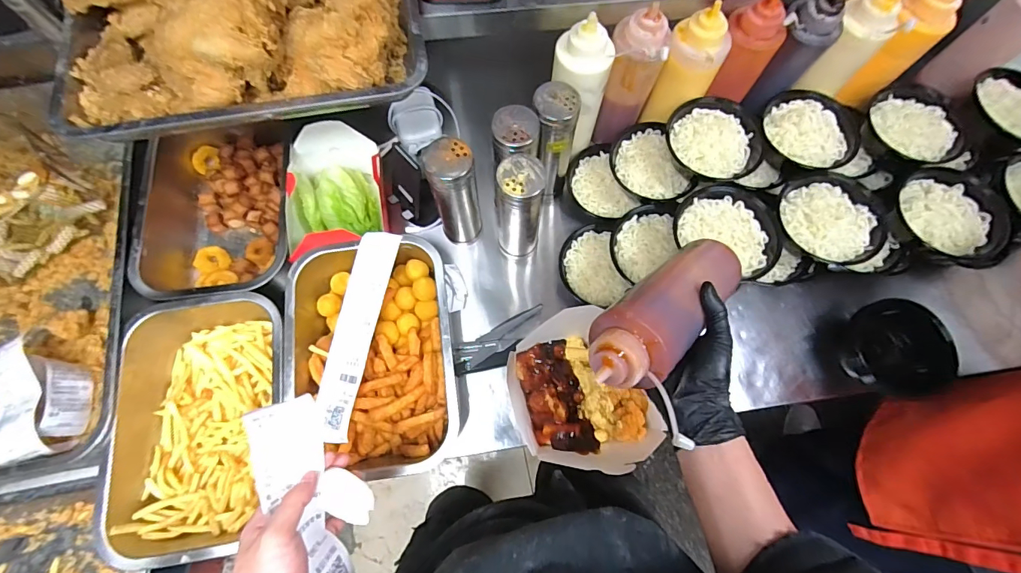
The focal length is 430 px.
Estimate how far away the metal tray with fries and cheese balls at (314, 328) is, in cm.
60.0
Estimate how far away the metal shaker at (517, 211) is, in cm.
61.3
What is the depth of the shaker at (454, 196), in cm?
62.1
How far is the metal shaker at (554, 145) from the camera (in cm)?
65.4
